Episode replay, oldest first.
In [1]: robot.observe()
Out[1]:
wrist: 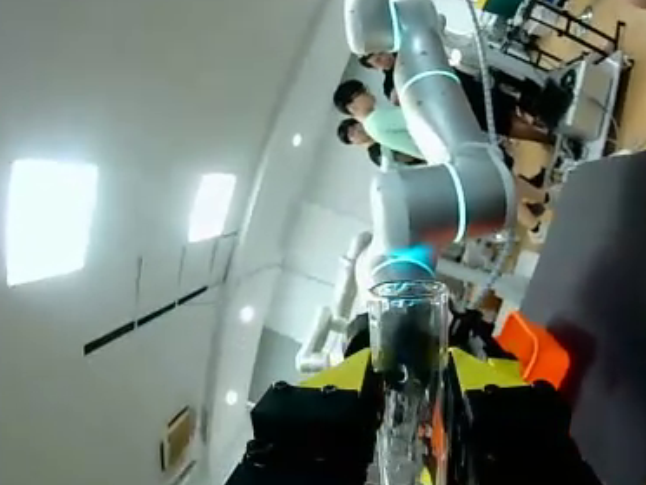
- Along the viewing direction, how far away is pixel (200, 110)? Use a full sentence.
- In this image, the depth of pixel (200, 110) is roughly 254 centimeters.
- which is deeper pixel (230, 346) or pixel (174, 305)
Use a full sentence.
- Checking pixel (230, 346) against pixel (174, 305), the farther from the camera turns out to be pixel (230, 346).
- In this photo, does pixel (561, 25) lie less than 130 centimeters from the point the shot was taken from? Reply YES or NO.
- NO
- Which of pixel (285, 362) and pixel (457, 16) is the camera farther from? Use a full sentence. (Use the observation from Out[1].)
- Measured from the camera, the farther of pixel (285, 362) and pixel (457, 16) is pixel (285, 362).
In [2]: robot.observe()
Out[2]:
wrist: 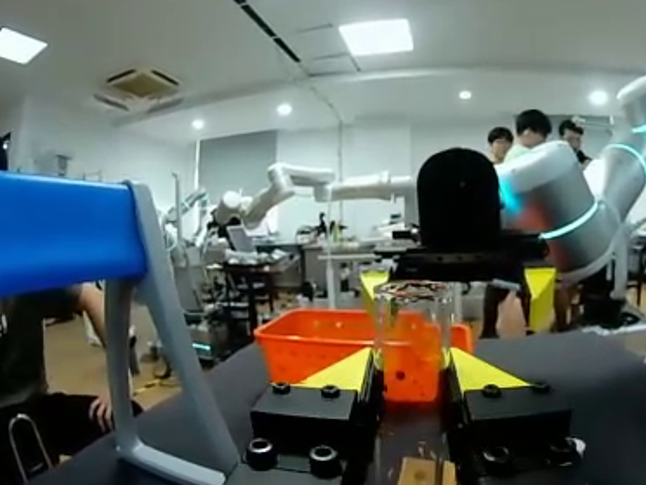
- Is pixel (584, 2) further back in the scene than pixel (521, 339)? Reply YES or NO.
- YES
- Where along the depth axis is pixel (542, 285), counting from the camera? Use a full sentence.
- The camera sees pixel (542, 285) at a depth of 18 centimeters.
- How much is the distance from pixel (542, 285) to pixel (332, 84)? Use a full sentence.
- The distance separating pixel (542, 285) and pixel (332, 84) is roughly 409 centimeters.
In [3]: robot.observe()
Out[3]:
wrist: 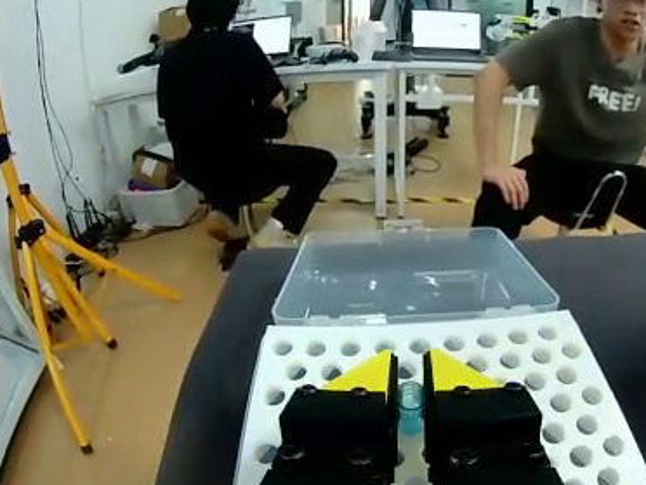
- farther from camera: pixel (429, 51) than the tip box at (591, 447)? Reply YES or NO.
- YES
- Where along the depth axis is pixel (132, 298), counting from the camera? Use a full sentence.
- From where the picture was taken, pixel (132, 298) is about 147 centimeters away.
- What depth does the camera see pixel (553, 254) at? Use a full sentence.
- The z-distance from the camera to pixel (553, 254) is 26 centimeters.
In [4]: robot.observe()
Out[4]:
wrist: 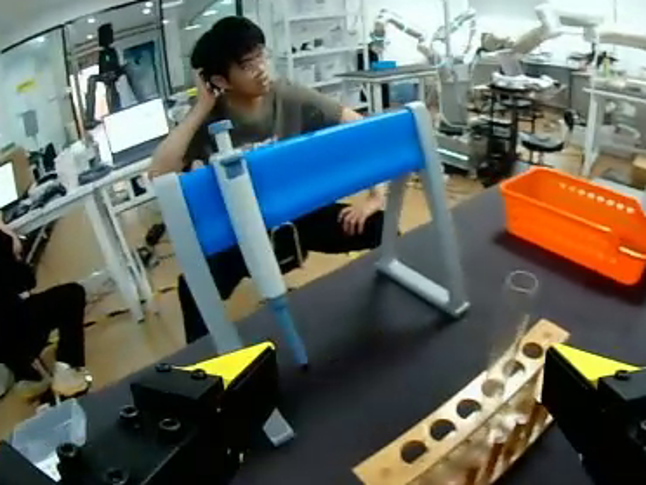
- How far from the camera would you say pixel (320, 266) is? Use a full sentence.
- The distance from the camera to pixel (320, 266) is 206 centimeters.
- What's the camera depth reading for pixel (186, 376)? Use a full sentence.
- The estimated depth of pixel (186, 376) from the camera is 8 centimeters.
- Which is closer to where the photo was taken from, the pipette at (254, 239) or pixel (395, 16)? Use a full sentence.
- Of the two, the pipette at (254, 239) and pixel (395, 16), the one nearest the camera is the pipette at (254, 239).
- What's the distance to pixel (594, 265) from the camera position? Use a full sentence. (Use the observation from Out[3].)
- Measured from the camera, pixel (594, 265) is 24 centimeters away.
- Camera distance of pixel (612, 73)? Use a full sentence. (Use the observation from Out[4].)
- Seen from the camera, pixel (612, 73) lies at a depth of 290 centimeters.
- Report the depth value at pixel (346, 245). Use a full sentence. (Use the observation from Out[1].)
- Pixel (346, 245) sits 540 centimeters from the camera.
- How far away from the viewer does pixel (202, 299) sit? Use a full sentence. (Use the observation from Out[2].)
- In camera coordinates, pixel (202, 299) has a depth of 296 centimeters.
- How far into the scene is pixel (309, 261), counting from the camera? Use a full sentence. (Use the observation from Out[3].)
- Looking through the camera, pixel (309, 261) is about 25 centimeters away.
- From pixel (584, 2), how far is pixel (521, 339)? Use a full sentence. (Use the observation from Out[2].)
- A string stretched from pixel (584, 2) to pixel (521, 339) would measure 283 centimeters.
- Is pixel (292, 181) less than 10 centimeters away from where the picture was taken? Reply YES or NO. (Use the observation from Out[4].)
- NO
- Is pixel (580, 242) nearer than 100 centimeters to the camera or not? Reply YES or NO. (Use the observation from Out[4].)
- YES
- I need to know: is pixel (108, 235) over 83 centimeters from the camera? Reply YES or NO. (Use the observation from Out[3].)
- YES
